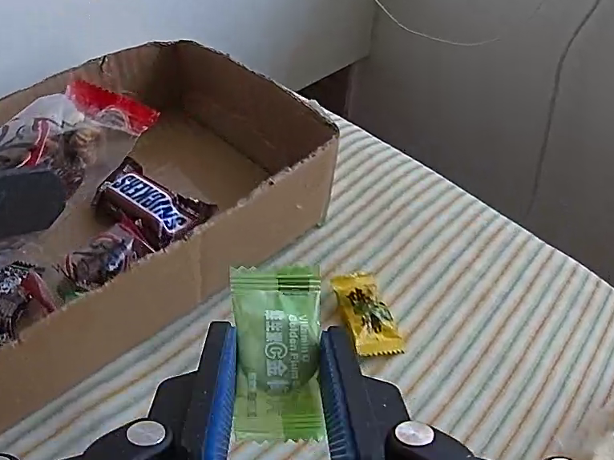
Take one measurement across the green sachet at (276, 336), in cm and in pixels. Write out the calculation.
True span ≈ 4.5 cm
Edges: (275, 267), (279, 440)
Span in pixels = √((279 - 275)² + (440 - 267)²) = 173 px
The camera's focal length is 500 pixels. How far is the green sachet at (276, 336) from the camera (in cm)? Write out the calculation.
Depth = focal length · true span / span in pixels = 500 · 4.5 / 173 = 13.0 cm
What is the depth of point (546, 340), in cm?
24.0
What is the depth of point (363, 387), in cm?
9.2
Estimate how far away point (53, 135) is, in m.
0.131
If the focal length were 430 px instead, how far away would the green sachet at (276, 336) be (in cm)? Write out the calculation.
Depth = focal length · true span / span in pixels = 430 · 4.5 / 173 = 11.2 cm
